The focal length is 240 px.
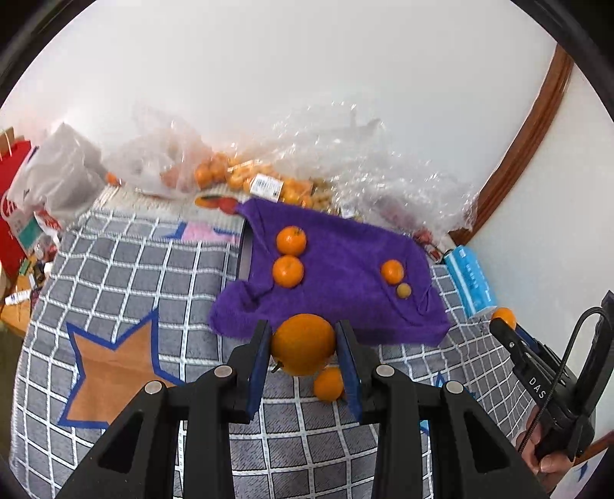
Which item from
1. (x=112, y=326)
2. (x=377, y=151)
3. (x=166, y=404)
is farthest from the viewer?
(x=377, y=151)

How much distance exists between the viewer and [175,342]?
0.215 meters

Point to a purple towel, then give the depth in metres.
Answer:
[338,261], 0.375 metres

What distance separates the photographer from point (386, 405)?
6.5 cm

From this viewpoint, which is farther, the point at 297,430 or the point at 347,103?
the point at 347,103

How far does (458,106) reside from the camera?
0.368 m

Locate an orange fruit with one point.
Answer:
[302,343]

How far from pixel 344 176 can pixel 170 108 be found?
0.378m

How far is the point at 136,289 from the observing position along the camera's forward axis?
0.235m

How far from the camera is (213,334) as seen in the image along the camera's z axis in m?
0.237

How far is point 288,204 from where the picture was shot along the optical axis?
0.373 m

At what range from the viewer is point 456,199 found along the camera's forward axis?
1.616 ft

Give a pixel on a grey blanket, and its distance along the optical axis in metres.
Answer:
[127, 268], 0.245 metres

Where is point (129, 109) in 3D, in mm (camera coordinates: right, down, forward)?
(-357, -321, 302)

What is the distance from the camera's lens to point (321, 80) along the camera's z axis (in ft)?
1.117

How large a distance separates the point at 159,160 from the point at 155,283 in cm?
17.8

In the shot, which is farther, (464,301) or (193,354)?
(464,301)

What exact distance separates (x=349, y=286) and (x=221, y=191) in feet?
0.921

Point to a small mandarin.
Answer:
(328,384)

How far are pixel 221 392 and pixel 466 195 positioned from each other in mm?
646

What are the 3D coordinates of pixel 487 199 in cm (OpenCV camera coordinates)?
(57.6, -20.9, 55.3)
